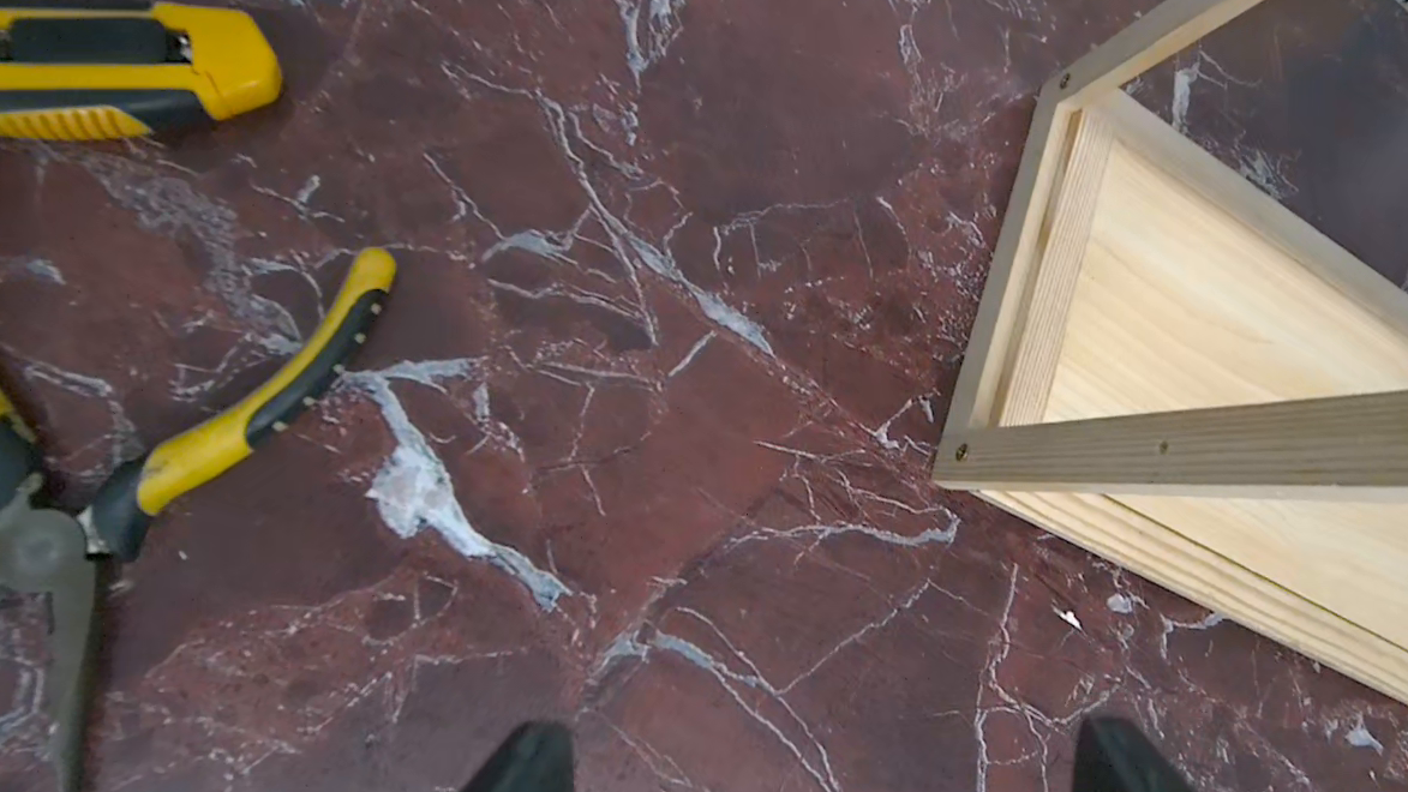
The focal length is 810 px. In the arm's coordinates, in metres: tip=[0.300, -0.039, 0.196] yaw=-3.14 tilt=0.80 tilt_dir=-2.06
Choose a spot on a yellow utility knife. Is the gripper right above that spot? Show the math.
Yellow utility knife: at (123, 71)
Spot straight below the gripper: (566, 586)
Offset right in the image ≈ -0.127 m
Offset up in the image ≈ 0.132 m
Image right, in the arm's axes = (cos(yaw), sin(yaw)) = (cos(-3.14), sin(-3.14)) = (-1.000, -0.002)
Image up, in the arm's axes = (-sin(yaw), cos(yaw)) = (0.002, -1.000)
Move = offset right · image right + offset up · image up = -0.127 · (-1.000, -0.002) + 0.132 · (0.002, -1.000) = (0.127, -0.132) m
New position = tip + move = (0.300, -0.039) + (0.127, -0.132) = (0.427, -0.171) m
Length of the move = √(0.127² + (-0.132)²) = 0.183 m
Lined up (within 0.02 m)? 0.183 ≥ 0.02, so no
